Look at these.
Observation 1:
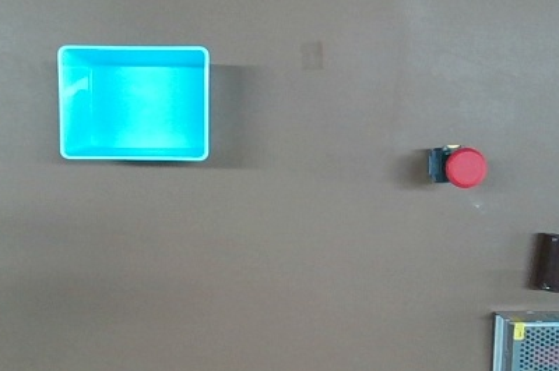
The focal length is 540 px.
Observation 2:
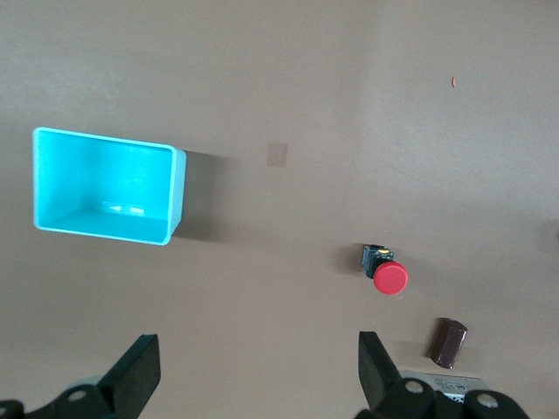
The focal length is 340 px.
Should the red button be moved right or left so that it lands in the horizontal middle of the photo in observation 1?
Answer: Left.
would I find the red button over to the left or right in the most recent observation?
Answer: Right.
